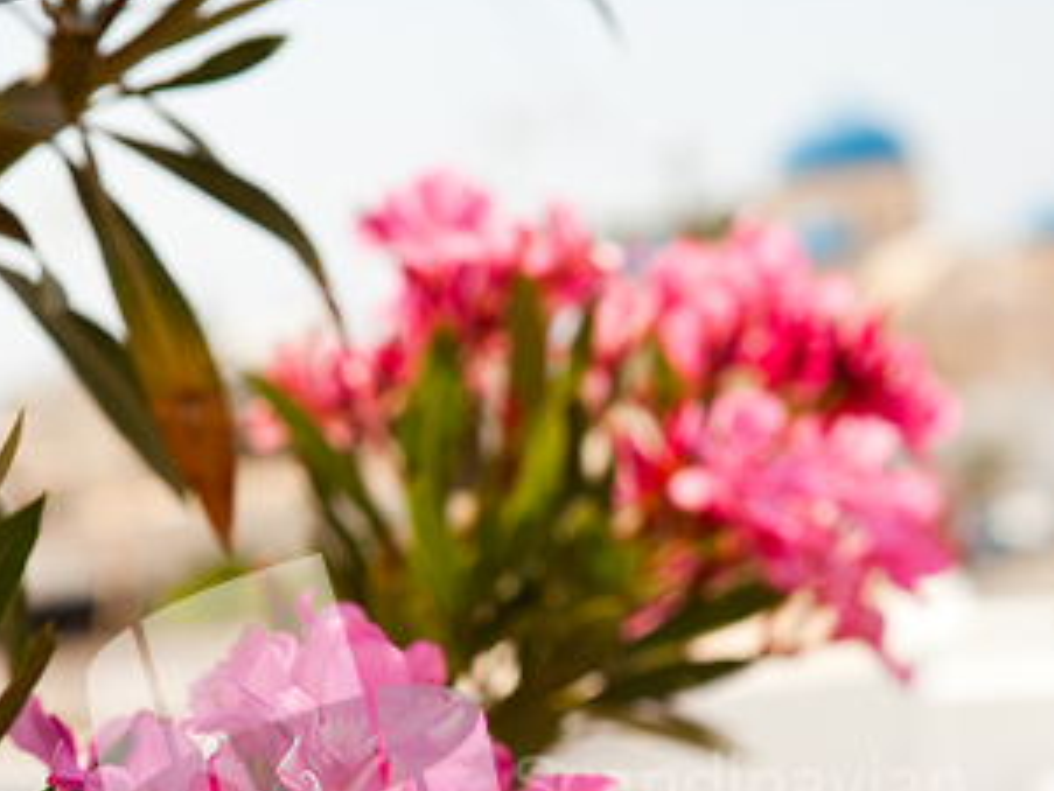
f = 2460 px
[INFO] estimated depth of the cluster of pink flowers at pixel 670,397: 88.8 centimeters
[INFO] distance between the cluster of pink flowers at pixel 670,397 and the green leaf at pixel 166,355: 39.6 centimeters
[INFO] deeper object, point 348,502 vs the green leaf at pixel 166,355: Point 348,502
[INFO] point 635,460 camera range: 86.3 centimeters
[INFO] point 786,554 depth from viewpoint: 80.4 centimeters
